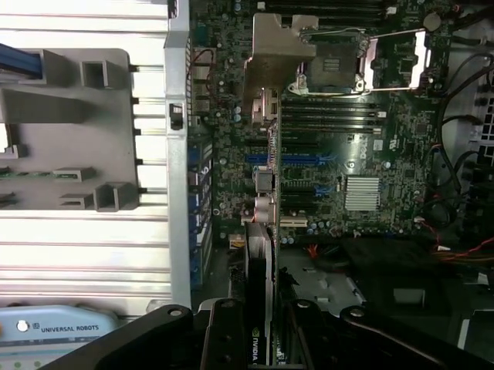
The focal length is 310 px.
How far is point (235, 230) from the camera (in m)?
0.406
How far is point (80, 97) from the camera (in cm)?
38.1
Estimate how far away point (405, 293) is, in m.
0.288
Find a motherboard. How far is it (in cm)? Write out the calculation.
Position in the image: (350, 135)
Opposite edges: (196, 123), (434, 123)
Apparent span = 434 - 196 = 238 px
Real span ≈ 29.6 cm
Depth = focal length * real span / apparent span = 310 * 29.6 / 238 = 38.6 cm
